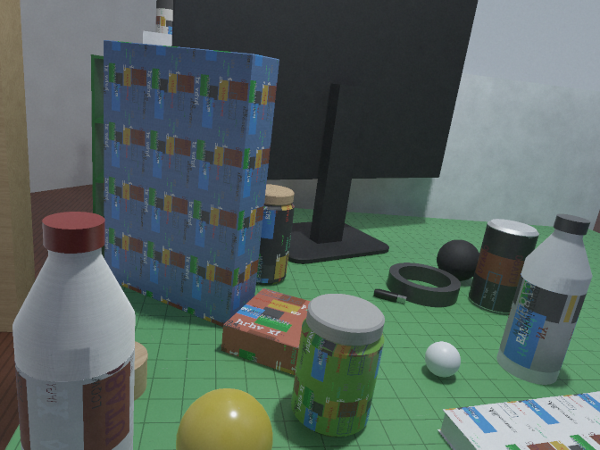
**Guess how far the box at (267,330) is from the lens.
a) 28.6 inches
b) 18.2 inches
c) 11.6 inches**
b) 18.2 inches

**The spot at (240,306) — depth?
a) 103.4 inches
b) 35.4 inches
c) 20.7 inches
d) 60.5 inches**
c) 20.7 inches

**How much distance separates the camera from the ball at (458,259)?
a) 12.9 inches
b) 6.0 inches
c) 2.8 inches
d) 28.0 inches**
d) 28.0 inches

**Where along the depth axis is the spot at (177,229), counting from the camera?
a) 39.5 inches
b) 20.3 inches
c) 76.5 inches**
b) 20.3 inches

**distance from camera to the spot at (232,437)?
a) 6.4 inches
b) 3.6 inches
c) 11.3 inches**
c) 11.3 inches

